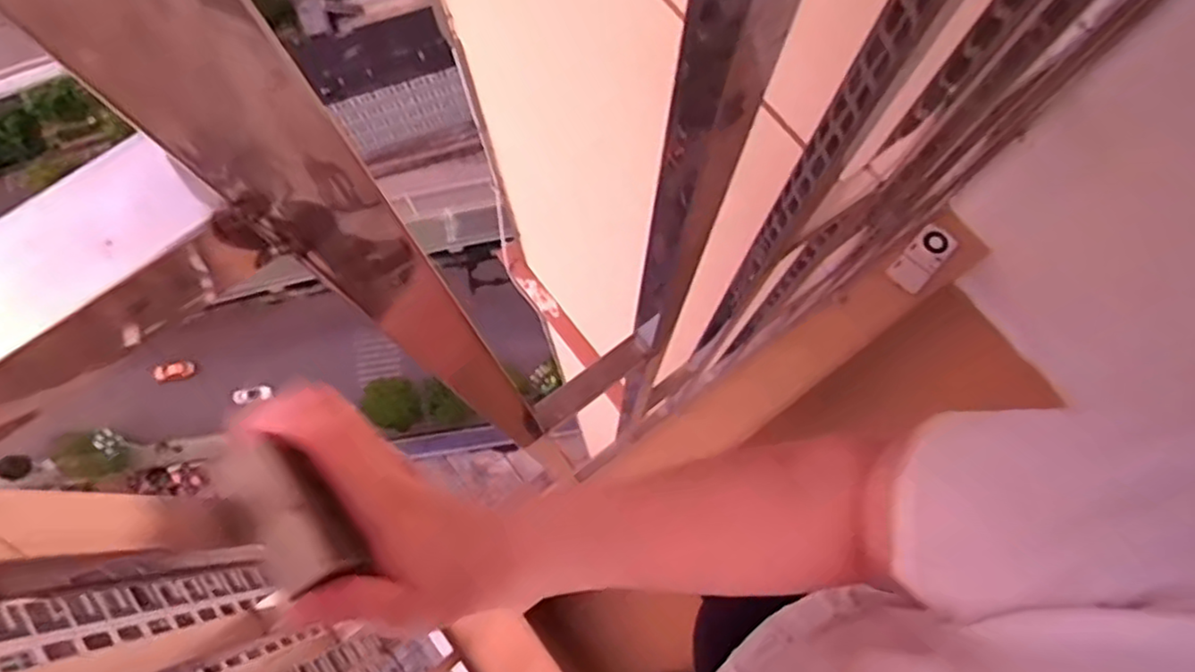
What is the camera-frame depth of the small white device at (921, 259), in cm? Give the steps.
Opposite edges: (947, 231), (898, 286)
True span parallel to the image plane ≈ 16.2 cm
Apparent span = √((947 - 898)² + (286 - 231)²) = 74 px
Focal length ≈ 700 px
Depth = focal length × true span / apparent span = 700 × 16.2 / 74 = 153.2 cm
